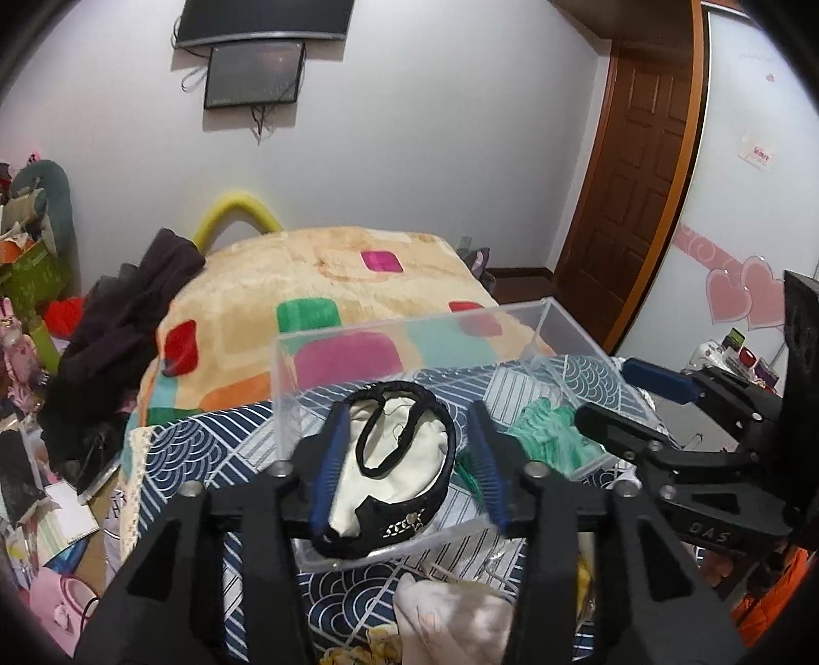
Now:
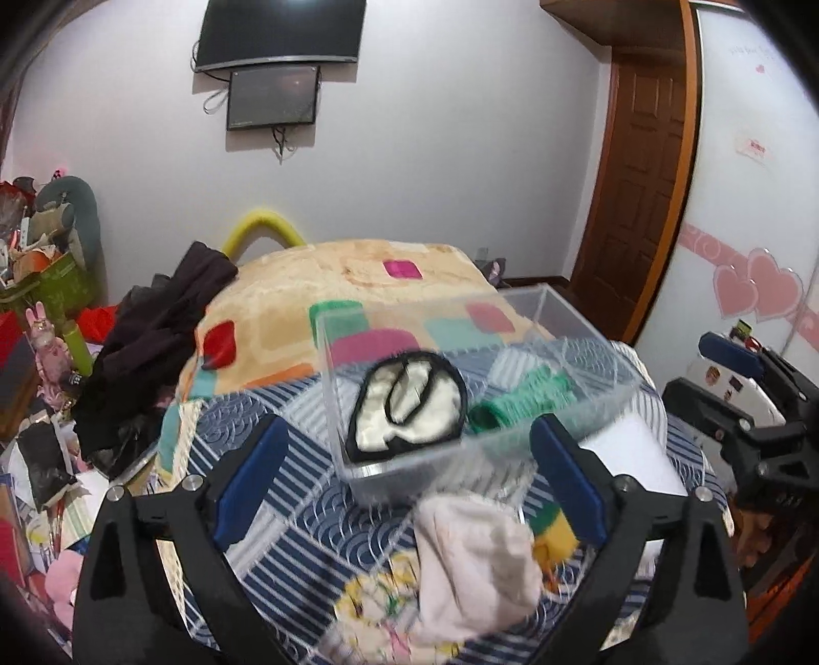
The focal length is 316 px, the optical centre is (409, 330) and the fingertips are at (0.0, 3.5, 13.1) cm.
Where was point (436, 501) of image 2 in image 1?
[419, 589]
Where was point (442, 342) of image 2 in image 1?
[425, 352]
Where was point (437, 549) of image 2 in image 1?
[421, 636]
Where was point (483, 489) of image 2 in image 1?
[472, 552]
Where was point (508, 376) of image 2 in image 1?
[502, 404]
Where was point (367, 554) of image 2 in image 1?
[341, 620]
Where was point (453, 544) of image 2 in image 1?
[439, 635]
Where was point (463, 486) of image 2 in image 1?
[449, 548]
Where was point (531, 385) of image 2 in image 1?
[528, 421]
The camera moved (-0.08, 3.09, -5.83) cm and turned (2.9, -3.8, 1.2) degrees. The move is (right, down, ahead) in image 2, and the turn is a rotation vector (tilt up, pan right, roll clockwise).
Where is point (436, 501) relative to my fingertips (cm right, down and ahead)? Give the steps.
In image 1: (419, 589)
Lens distortion: too large to triangulate
Depth: about 16.6 cm
Right of the camera: about 1.6 cm
Down from the camera: about 10.1 cm
From the fingertips = (right, down, depth) - fingertips = (1.6, 10.1, 16.6) - (0.0, 3.5, 13.1) = (1.6, 6.6, 3.5) cm
Between the fingers? no
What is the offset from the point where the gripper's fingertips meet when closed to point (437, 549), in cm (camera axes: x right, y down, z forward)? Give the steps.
In image 1: (421, 636)
Lens distortion: too large to triangulate
Depth: about 15.0 cm
Right of the camera: about 1.6 cm
Down from the camera: about 12.7 cm
From the fingertips = (right, down, depth) - fingertips = (1.6, 12.7, 15.0) - (0.0, 3.5, 13.1) = (1.6, 9.2, 1.9) cm
Between the fingers? no
